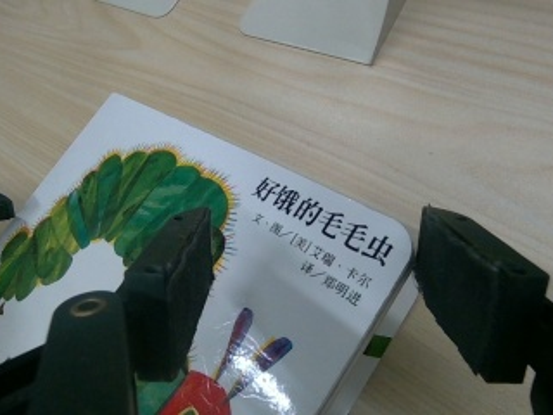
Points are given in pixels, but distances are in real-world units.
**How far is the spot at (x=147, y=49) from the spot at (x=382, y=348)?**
about 8.3 in

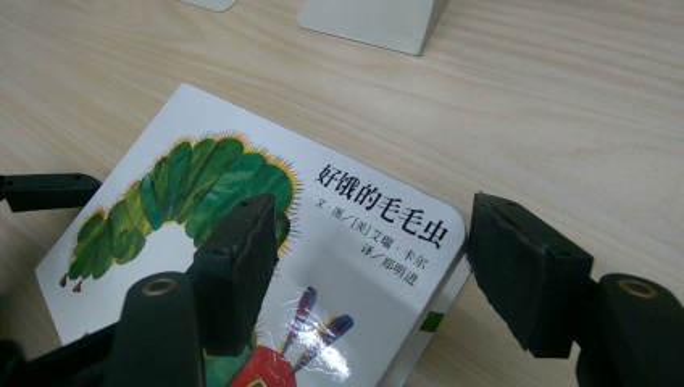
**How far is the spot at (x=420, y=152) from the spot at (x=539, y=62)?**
about 2.8 in

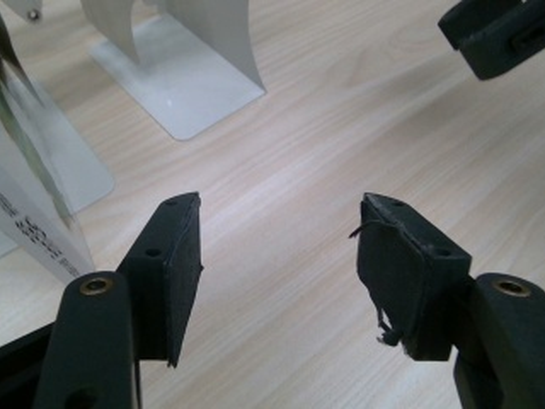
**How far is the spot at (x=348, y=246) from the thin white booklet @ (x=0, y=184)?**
about 7.2 in

